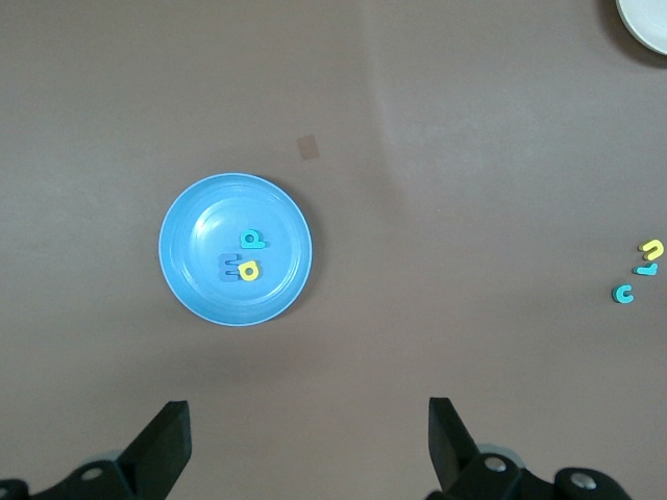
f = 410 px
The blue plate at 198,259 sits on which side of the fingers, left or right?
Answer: Left, that's it.
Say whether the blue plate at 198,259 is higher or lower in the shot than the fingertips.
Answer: In the shot, the blue plate at 198,259 appears higher than the fingertips.
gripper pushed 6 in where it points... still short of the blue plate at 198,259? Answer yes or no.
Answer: Yes
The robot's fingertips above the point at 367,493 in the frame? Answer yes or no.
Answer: Yes.
